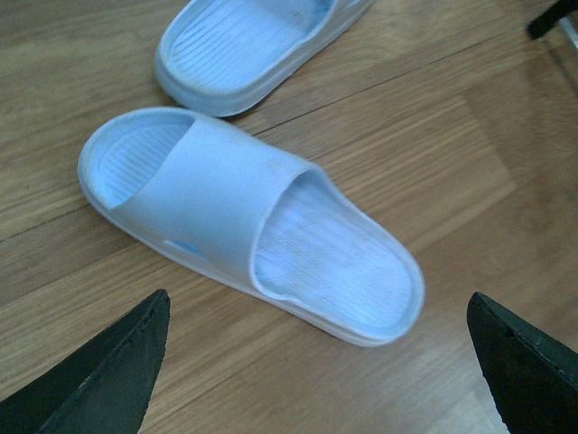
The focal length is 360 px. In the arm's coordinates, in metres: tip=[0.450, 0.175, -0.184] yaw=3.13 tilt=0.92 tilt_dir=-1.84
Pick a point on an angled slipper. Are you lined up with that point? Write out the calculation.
Angled slipper: at (245, 217)
Where the gripper would land if it went straight down: (225, 328)
Offset right in the image ≈ -0.007 m (measured in the arm's xy plane; from this camera angle, the point appears right of the landing spot)
Offset up in the image ≈ 0.050 m
Image right, in the arm's axes = (cos(yaw), sin(yaw)) = (cos(3.13), sin(3.13)) = (-1.000, 0.012)
Image up, in the arm's axes = (-sin(yaw), cos(yaw)) = (-0.012, -1.000)
Move = offset right · image right + offset up · image up = -0.007 · (-1.000, 0.012) + 0.050 · (-0.012, -1.000) = (0.006, -0.050) m
Goal = tip + move = (0.450, 0.175) + (0.006, -0.050) = (0.456, 0.125) m
Distance to move = √(0.006² + (-0.050)²) = 0.050 m
Lined up (within 0.02 m)? 0.050 ≥ 0.02, so no
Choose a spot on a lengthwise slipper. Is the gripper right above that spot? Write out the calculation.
Lengthwise slipper: at (245, 45)
Where the gripper would land if it went straight down: (225, 328)
Offset right in the image ≈ -0.008 m (measured in the arm's xy plane; from this camera angle, the point appears right of the landing spot)
Offset up in the image ≈ 0.195 m
Image right, in the arm's axes = (cos(yaw), sin(yaw)) = (cos(3.13), sin(3.13)) = (-1.000, 0.012)
Image up, in the arm's axes = (-sin(yaw), cos(yaw)) = (-0.012, -1.000)
Move = offset right · image right + offset up · image up = -0.008 · (-1.000, 0.012) + 0.195 · (-0.012, -1.000) = (0.006, -0.195) m
Goal = tip + move = (0.450, 0.175) + (0.006, -0.195) = (0.456, -0.020) m
Distance to move = √(0.006² + (-0.195)²) = 0.195 m
Lined up (within 0.02 m)? 0.195 ≥ 0.02, so no
